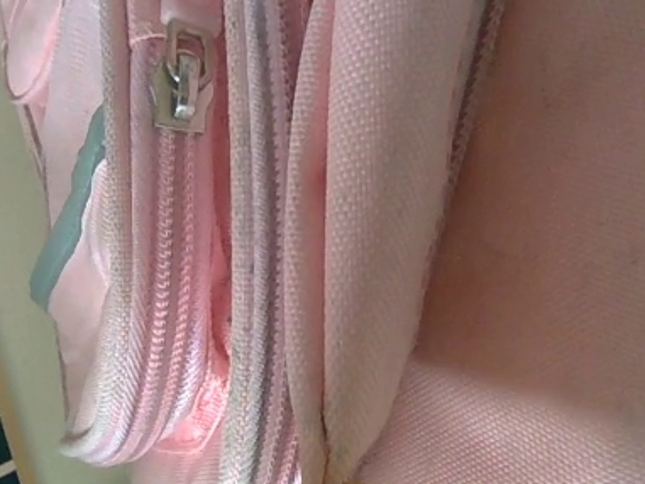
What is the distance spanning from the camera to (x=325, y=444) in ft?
0.298

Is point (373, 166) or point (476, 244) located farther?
point (476, 244)

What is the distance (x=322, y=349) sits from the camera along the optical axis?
0.093 meters

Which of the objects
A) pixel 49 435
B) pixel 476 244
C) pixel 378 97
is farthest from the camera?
pixel 49 435

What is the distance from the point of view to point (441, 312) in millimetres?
112

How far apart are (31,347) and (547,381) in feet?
1.934

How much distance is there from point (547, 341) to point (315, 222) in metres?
0.041

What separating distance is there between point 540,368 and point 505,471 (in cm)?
1.8

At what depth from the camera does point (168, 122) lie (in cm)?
12.8

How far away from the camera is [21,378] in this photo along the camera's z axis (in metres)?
0.601

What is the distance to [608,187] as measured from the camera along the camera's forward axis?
3.88 inches

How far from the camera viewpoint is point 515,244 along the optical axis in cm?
10.6

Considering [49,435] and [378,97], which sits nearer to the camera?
[378,97]

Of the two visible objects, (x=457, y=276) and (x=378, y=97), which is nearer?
(x=378, y=97)

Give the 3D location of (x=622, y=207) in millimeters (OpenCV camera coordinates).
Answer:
(43, -5, 98)

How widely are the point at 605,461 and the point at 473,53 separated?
0.064 meters

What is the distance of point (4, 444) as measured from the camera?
60.1 centimetres

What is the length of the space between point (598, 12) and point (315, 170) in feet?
0.150

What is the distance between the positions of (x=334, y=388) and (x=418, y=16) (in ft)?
0.164

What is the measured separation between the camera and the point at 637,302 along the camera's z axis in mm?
97

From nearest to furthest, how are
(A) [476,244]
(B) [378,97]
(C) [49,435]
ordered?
(B) [378,97] → (A) [476,244] → (C) [49,435]

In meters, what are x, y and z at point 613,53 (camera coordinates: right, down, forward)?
(0.041, -0.027, 0.097)

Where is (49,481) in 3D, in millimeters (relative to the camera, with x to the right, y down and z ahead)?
(-265, 233, 627)
